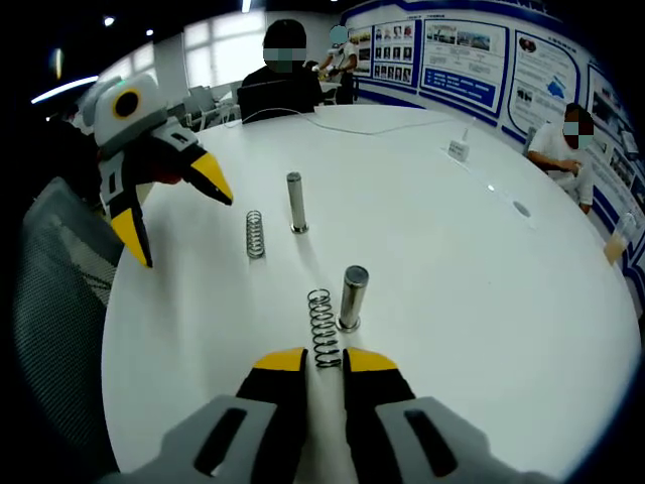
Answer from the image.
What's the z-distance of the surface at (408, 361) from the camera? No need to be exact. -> 117 mm
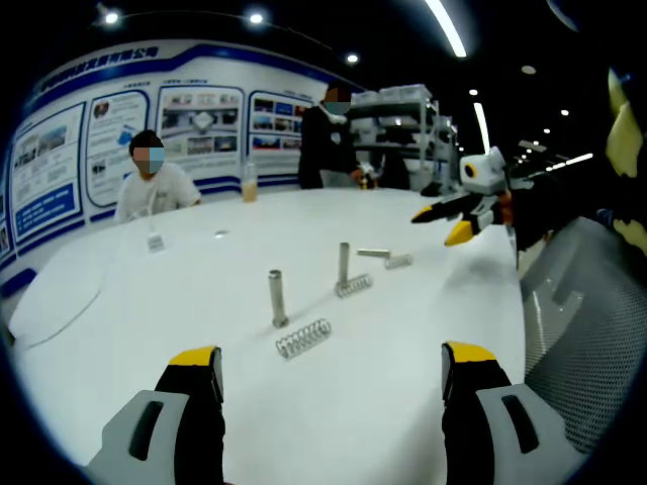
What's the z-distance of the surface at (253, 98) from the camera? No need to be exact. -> 1857 mm
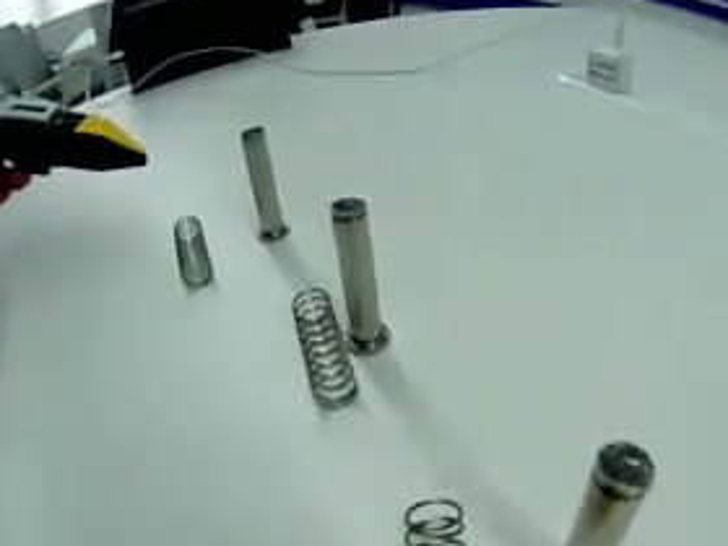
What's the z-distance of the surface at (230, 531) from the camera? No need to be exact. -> 145 mm
